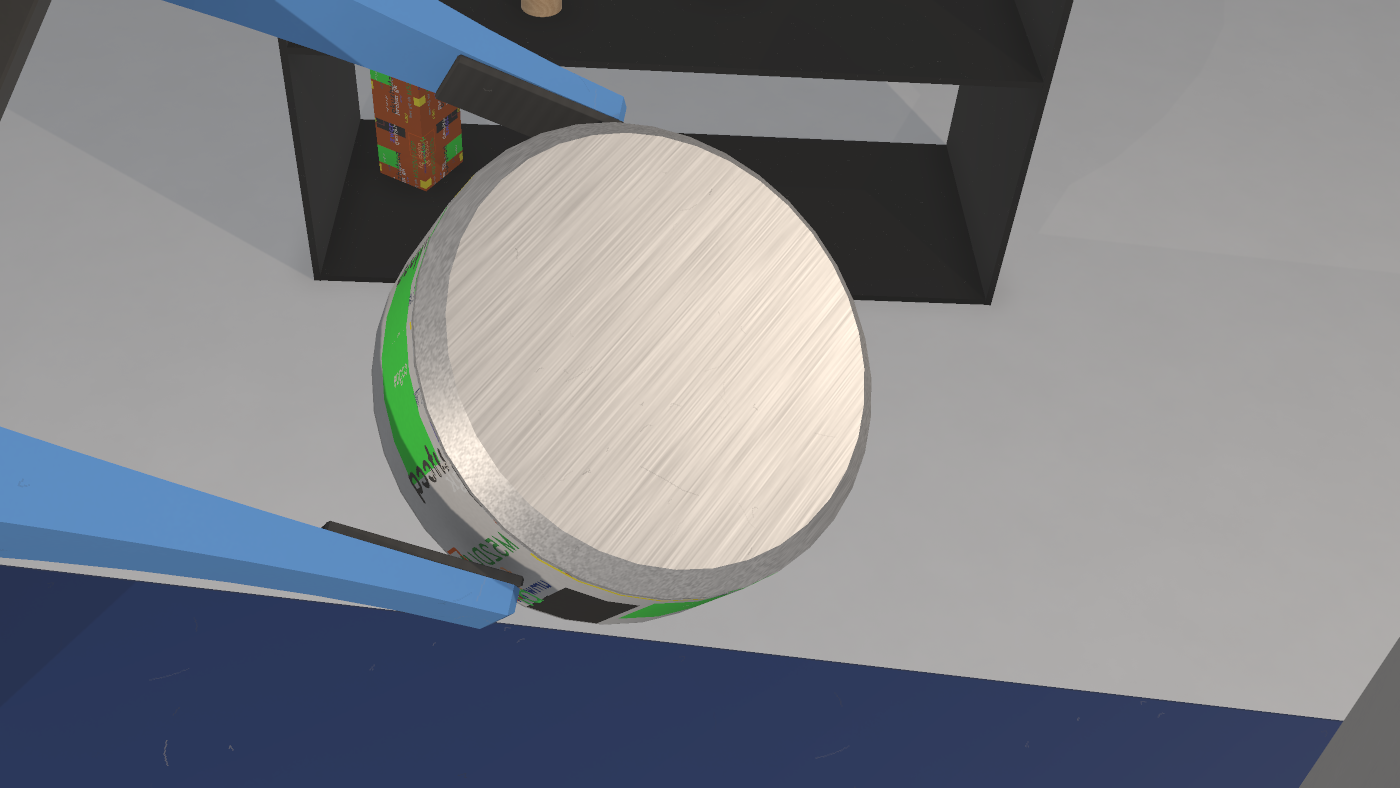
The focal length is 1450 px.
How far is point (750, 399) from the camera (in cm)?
24.7
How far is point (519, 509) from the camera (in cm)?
22.4
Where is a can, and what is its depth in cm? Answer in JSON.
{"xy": [622, 375], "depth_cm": 23.7}
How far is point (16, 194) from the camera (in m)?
1.63
